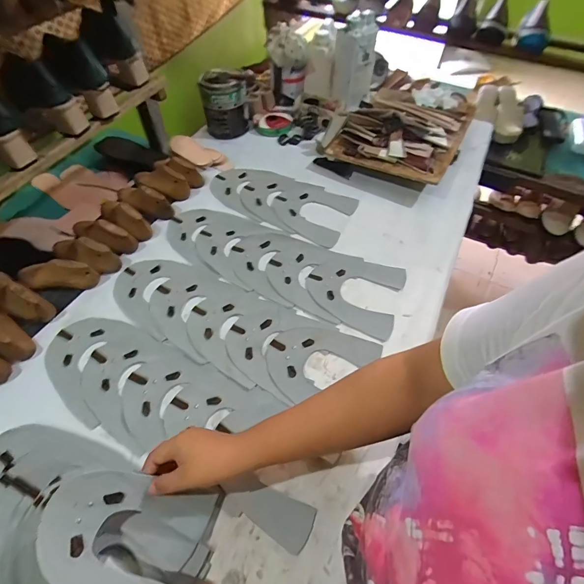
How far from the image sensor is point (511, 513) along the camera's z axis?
16.6cm

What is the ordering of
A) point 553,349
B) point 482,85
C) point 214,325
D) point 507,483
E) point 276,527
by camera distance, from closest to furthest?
point 507,483 < point 553,349 < point 276,527 < point 214,325 < point 482,85

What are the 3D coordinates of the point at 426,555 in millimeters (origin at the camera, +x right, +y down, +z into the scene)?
(73, 142, 191)

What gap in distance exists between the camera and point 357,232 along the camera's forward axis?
71.8 centimetres

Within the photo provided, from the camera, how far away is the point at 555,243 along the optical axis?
121.4cm

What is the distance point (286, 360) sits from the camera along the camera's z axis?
1.808 ft

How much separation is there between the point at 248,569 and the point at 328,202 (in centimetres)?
64.0

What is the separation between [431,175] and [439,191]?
0.073 m

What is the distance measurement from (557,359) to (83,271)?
2.146 feet

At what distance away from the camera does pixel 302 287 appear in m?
0.638

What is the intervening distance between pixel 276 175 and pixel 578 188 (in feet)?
2.866

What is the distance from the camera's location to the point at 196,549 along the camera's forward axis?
411 millimetres

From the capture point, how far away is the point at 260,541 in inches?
16.64

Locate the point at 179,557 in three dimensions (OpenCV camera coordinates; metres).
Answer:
(-0.128, 0.302, 0.403)

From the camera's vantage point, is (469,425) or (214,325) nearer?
(469,425)

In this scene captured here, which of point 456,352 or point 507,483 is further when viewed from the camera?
point 456,352

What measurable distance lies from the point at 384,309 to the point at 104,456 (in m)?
0.471

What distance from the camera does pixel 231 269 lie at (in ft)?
2.166

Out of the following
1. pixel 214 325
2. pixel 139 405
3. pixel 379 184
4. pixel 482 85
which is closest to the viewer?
pixel 139 405

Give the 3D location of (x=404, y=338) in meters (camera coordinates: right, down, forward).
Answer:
(0.185, 0.076, 0.581)

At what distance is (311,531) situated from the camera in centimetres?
42.5

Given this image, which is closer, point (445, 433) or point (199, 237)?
point (445, 433)

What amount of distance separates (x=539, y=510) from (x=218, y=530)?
0.385m
